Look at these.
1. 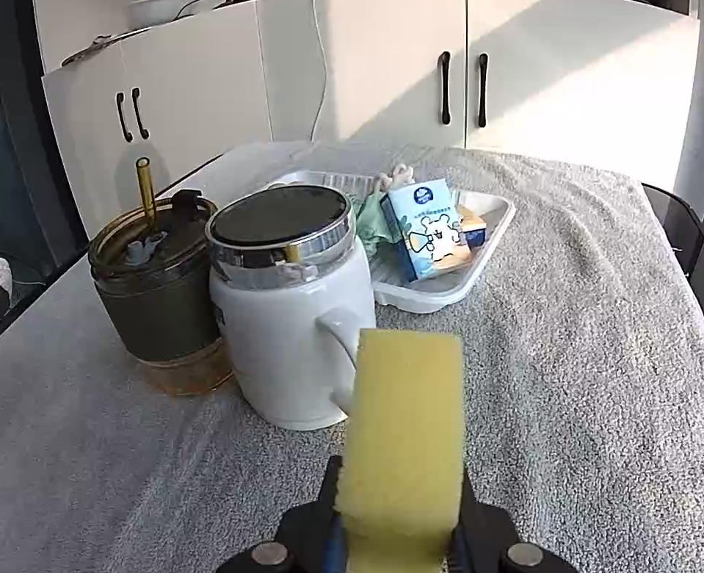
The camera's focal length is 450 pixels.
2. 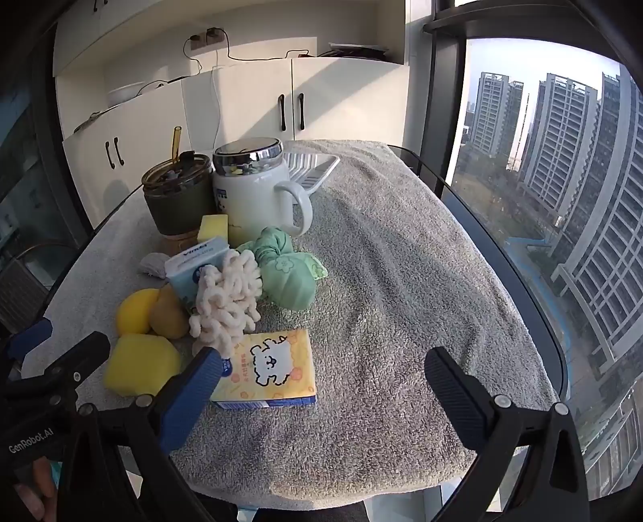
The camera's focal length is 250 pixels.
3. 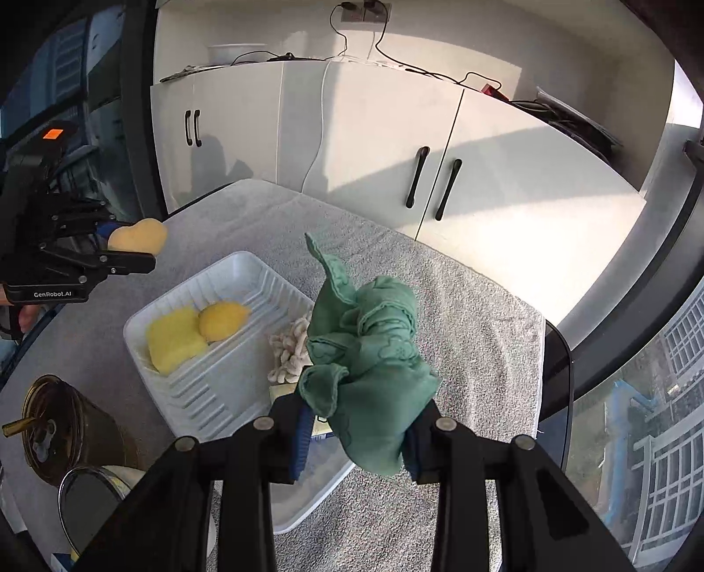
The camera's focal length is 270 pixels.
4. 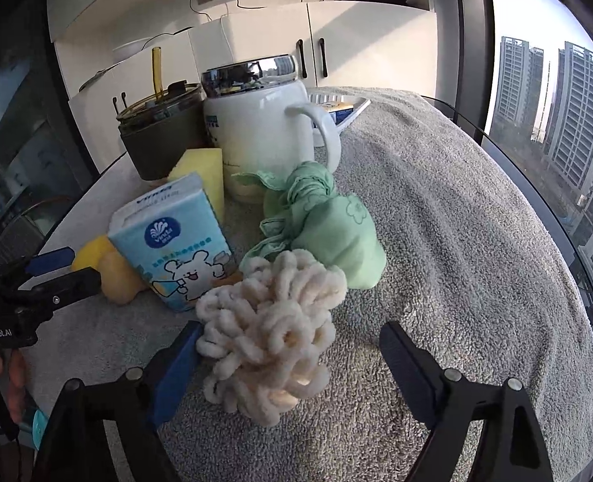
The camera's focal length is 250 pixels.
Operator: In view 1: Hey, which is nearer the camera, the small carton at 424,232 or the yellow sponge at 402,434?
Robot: The yellow sponge
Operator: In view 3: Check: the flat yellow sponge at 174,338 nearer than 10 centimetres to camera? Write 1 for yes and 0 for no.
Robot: 0
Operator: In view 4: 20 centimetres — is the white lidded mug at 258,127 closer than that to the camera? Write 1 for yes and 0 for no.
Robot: 1
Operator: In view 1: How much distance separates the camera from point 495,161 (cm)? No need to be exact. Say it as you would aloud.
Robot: Sixty centimetres
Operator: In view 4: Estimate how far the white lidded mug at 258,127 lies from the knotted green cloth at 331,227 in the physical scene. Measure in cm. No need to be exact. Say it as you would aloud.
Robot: Ten centimetres
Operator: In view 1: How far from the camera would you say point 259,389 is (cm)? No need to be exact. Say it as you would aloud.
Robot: Twenty-four centimetres
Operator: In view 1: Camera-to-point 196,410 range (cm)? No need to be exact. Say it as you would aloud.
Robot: Twenty-eight centimetres
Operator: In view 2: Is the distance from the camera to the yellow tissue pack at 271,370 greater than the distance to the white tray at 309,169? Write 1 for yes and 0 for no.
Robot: 0
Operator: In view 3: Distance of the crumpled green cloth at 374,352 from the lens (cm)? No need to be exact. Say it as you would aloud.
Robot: Nine centimetres
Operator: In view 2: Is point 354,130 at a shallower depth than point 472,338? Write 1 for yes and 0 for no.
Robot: 0
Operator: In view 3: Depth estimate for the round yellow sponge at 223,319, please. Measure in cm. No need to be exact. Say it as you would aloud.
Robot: Twenty-six centimetres
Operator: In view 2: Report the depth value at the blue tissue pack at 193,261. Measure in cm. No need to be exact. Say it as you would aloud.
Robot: Sixteen centimetres
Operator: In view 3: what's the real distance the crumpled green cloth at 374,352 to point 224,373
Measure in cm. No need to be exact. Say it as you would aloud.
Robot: Twenty-two centimetres
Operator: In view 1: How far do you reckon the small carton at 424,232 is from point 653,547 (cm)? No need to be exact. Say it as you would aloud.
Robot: Twenty-seven centimetres
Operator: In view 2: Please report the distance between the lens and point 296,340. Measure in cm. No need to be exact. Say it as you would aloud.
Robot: Seventeen centimetres
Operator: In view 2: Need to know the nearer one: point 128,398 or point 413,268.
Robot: Point 128,398
